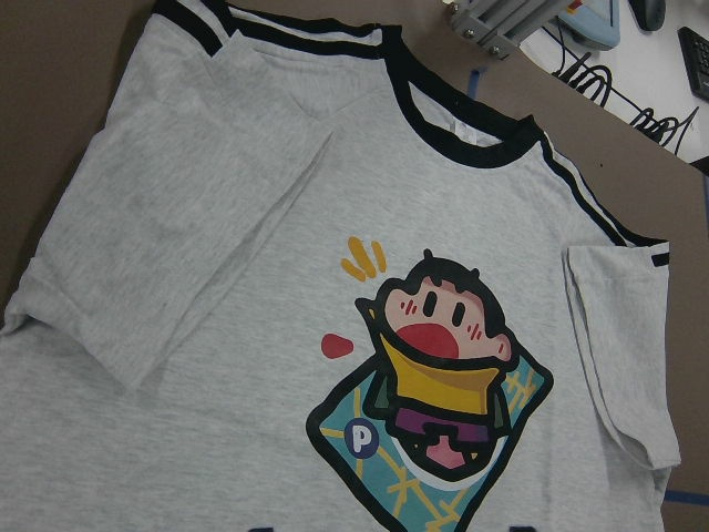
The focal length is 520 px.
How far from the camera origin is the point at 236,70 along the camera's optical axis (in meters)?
0.341

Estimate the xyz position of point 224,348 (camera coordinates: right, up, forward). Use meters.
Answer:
(-0.076, -0.046, 0.300)

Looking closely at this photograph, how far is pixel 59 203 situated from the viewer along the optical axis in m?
0.269

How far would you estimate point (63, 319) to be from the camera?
0.253 m

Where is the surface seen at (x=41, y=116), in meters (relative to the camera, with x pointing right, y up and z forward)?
(-0.171, 0.083, 0.281)

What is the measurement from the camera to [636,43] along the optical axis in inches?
35.19

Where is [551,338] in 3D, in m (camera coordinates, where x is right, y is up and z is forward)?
(0.169, -0.060, 0.445)

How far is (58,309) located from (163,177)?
3.80 inches

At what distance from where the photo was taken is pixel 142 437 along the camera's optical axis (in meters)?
0.267

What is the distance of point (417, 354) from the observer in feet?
1.211

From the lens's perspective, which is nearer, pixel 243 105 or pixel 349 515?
pixel 349 515

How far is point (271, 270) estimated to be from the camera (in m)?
0.327

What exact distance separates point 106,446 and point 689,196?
27.07 inches

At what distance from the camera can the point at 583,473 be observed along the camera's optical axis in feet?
1.390

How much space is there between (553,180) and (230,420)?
36.8 centimetres

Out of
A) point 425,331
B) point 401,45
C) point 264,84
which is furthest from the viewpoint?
point 401,45

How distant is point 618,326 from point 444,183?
0.223m

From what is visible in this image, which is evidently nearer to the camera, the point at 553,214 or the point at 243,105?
the point at 243,105

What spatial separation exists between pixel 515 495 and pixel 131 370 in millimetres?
288

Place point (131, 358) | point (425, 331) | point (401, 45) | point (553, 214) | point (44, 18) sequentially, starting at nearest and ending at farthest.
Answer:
point (131, 358)
point (44, 18)
point (425, 331)
point (401, 45)
point (553, 214)

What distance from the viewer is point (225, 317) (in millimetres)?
305

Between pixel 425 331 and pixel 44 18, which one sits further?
pixel 425 331

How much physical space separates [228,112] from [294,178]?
6.0 cm
